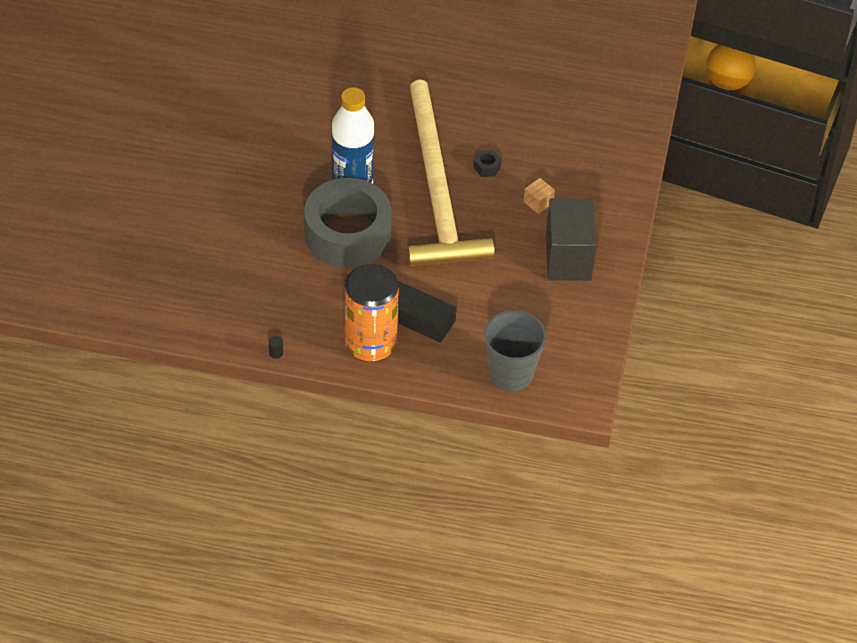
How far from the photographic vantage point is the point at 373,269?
3.048 m

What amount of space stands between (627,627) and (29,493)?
38.76 inches

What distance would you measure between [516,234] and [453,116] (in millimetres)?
222

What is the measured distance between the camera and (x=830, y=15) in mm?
3849

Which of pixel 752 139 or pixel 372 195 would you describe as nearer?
pixel 372 195

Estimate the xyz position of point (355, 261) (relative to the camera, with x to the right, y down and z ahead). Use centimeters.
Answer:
(-9.4, -7.8, 319.4)

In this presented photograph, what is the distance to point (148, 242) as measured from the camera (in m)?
3.220

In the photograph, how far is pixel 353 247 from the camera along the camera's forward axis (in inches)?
124.87

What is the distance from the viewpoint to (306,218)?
3.190m

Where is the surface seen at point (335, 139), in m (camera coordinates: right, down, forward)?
(-0.121, -0.236, 3.201)

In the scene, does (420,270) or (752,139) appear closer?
(420,270)

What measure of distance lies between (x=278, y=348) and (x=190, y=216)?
262 millimetres

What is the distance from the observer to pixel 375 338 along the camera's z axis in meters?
3.071

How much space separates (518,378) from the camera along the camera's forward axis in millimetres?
3061

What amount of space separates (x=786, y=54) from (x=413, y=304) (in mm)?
1190

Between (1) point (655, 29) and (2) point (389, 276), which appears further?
(1) point (655, 29)

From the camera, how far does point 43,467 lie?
4019 mm
